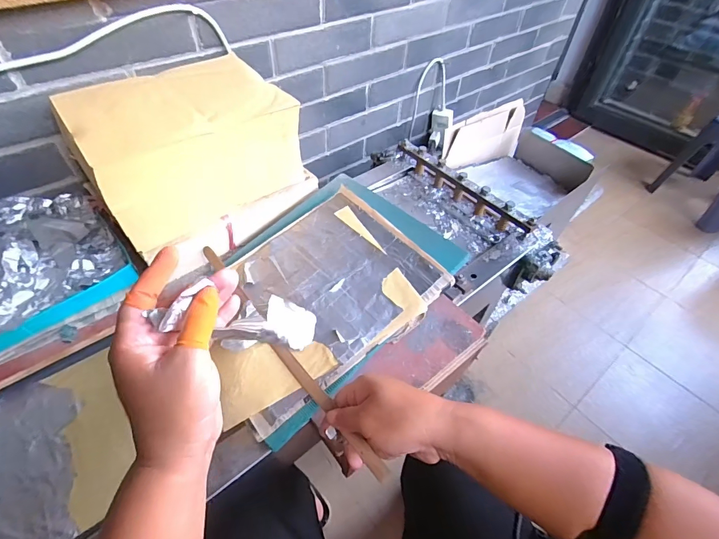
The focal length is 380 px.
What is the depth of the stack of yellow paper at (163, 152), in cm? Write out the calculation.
Edges: (96, 189), (292, 96)
True span ≈ 29.2 cm
Span in pixels = √((292 − 96)² + (189 − 96)²) = 217 px
Depth = focal length × true span ÷ span in pixels = 380 × 29.2 ÷ 217 = 51.1 cm
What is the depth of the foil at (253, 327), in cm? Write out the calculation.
Edges: (145, 313), (314, 336)
True span ≈ 13.6 cm
Span in pixels = √((314 − 145)² + (336 − 313)²) = 171 px
Depth = focal length × true span ÷ span in pixels = 380 × 13.6 ÷ 171 = 30.2 cm
